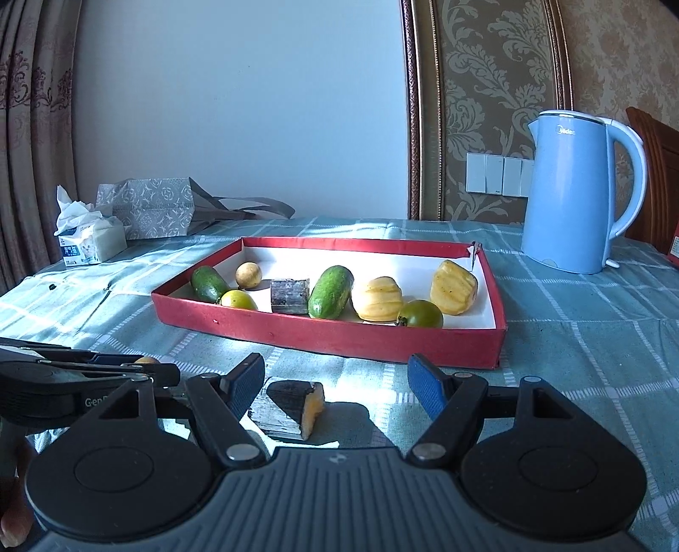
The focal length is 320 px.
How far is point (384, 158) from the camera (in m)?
0.687
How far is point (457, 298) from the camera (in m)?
0.266
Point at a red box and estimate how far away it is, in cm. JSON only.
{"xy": [458, 345], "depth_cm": 20.2}
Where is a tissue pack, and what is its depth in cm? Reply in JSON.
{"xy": [95, 242], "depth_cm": 46.4}
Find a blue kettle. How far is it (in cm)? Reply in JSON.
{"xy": [571, 225], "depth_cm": 35.0}
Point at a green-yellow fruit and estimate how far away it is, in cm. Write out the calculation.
Pixel: (237, 299)
Opposite edges: (221, 297), (254, 301)
Size in pixels = √((254 − 221)² + (301 − 297)²) = 33 px
True size ≈ 2.9 cm
Distance from the camera = focal length × true size ÷ size in pixels = 320 × 2.9 ÷ 33 = 28.1 cm
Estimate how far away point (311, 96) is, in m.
0.676
